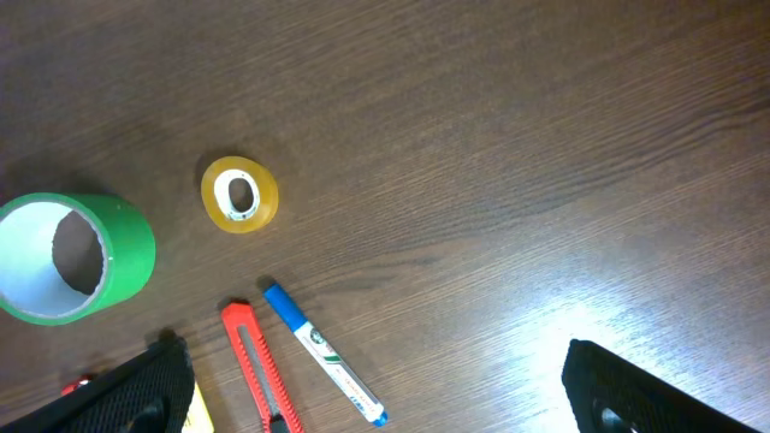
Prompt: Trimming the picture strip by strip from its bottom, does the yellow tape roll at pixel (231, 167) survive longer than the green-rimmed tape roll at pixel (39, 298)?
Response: Yes.

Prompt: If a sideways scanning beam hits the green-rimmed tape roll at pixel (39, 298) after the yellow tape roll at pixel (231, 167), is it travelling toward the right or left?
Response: Left.

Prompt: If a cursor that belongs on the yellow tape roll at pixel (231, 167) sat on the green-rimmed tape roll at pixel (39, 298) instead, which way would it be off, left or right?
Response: Left.

